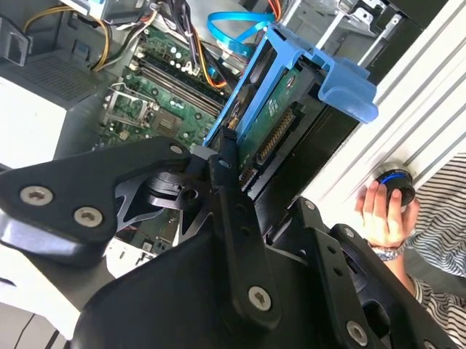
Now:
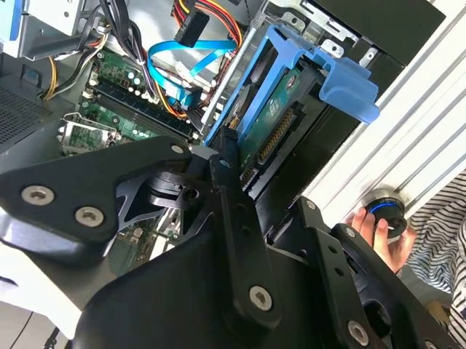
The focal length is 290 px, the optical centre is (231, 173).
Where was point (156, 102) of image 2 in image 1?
[195, 73]
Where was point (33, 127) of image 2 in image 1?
[89, 91]
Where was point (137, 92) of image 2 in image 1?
[177, 65]
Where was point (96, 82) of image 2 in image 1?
[142, 55]
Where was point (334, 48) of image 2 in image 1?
[365, 15]
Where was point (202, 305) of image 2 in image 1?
on the gripper
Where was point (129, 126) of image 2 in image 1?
[167, 98]
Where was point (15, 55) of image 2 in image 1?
[96, 19]
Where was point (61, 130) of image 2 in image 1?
[107, 99]
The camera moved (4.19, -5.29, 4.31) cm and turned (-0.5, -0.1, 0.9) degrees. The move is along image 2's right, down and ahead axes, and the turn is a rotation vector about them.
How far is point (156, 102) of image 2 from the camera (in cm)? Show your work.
Match in image 1: (195, 73)
Lens distortion: small
Without the rotation = (195, 73) rotated by (0.5, 0.1, -0.9) degrees = (194, 71)
Shift in x = 194 - 156 = 38 px
Pixels from centre = 194 - 231 = -37 px
Depth = (focal length * move right - pixels from centre * move ahead) / shift = (290 * 4.19 - (-37) * 4.31) / 38 = (1215.1 - (-159.47)) / 38 = 1374.57 / 38 = 36.2 cm
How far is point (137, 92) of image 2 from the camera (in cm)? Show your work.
Match in image 1: (177, 65)
Lens distortion: small
Without the rotation = (177, 65) rotated by (0.5, 0.1, -0.9) degrees = (176, 63)
Shift in x = 176 - 137 = 39 px
Pixels from centre = 176 - 231 = -55 px
Depth = (focal length * move right - pixels from centre * move ahead) / shift = (290 * 4.19 - (-55) * 4.31) / 39 = (1215.1 - (-237.05)) / 39 = 1452.15 / 39 = 37.2 cm
